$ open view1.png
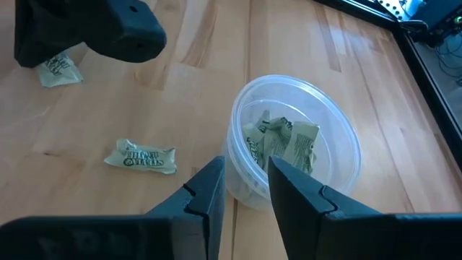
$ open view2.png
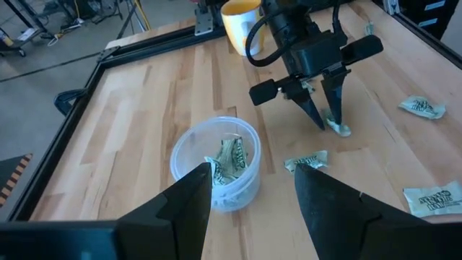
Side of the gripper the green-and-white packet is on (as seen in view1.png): left
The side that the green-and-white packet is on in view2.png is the right.
